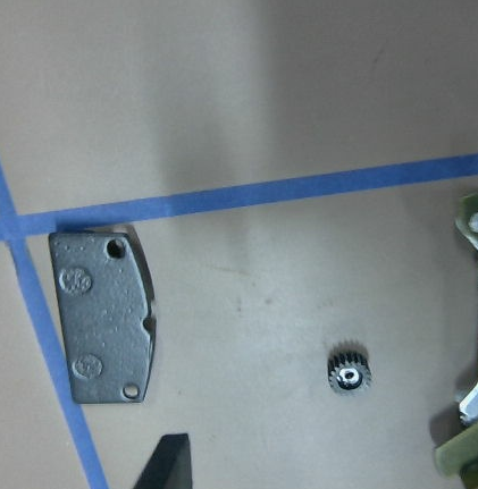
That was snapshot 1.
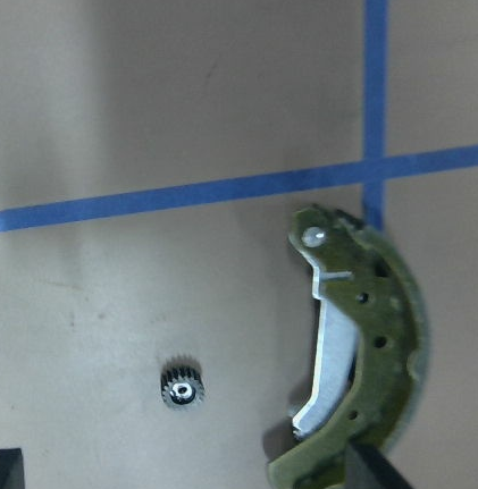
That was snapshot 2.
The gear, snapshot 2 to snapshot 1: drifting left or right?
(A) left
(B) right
B
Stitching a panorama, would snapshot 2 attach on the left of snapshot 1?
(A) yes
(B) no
B
